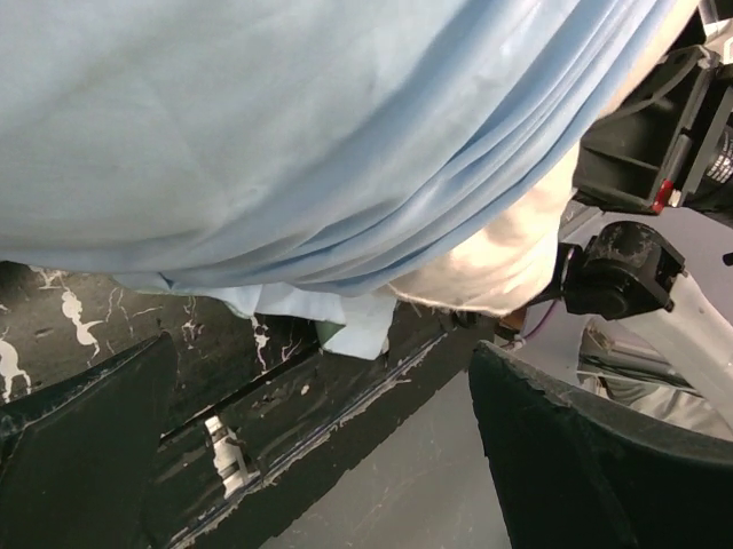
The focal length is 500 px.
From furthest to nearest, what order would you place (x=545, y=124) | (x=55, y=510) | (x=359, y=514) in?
(x=359, y=514), (x=545, y=124), (x=55, y=510)

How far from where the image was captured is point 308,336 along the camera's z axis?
1.110 ft

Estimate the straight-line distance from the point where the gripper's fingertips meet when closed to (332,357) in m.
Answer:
0.221

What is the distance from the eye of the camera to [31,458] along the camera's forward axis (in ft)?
0.236

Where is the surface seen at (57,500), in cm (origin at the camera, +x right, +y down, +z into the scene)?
(-5.3, 3.9, 7.9)

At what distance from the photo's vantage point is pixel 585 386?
86.5 cm

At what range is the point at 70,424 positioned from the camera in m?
0.084

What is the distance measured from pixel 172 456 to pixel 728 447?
0.896 ft

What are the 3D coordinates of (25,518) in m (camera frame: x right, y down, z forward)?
(-0.052, 0.038, 0.071)

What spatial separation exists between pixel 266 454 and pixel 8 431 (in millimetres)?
277

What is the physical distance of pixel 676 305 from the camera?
461mm

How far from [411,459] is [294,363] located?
0.200m

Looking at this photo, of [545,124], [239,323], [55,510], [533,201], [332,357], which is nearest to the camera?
[55,510]

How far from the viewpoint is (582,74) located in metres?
0.148

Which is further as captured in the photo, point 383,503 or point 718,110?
point 383,503

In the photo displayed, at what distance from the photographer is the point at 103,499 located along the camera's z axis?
9.6 cm

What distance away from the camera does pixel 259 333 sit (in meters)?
0.305

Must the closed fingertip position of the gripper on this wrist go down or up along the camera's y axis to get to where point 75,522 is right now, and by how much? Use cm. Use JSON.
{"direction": "down", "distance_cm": 2.6}

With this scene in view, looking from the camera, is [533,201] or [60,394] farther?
[533,201]

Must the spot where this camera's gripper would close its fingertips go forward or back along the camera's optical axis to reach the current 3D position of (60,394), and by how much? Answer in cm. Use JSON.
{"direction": "back", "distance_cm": 6.0}

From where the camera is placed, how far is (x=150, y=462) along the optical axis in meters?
0.124

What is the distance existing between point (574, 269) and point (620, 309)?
0.053m

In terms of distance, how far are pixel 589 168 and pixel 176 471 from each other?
1.015 ft

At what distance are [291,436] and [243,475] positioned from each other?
43mm

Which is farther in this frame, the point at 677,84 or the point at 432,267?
the point at 677,84

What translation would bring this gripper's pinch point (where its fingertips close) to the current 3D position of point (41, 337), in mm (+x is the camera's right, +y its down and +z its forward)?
(-131, 9, 60)

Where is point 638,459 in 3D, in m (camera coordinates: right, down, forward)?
(0.037, 0.025, 0.069)
